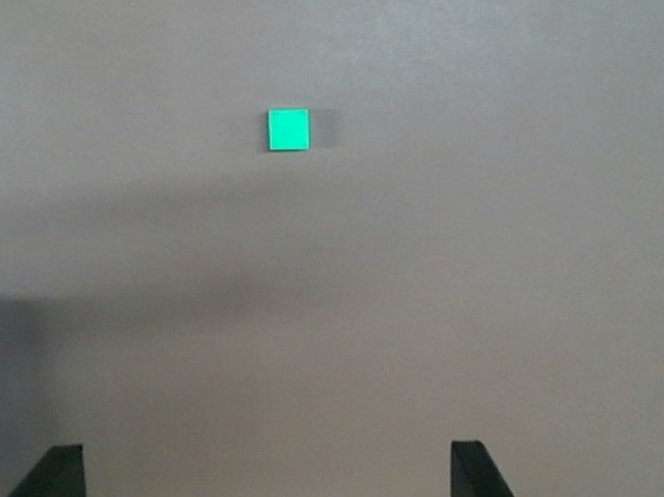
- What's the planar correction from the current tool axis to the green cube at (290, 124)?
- Left 0.2 centimeters and up 10.5 centimeters
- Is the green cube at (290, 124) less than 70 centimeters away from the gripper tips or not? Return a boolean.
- True
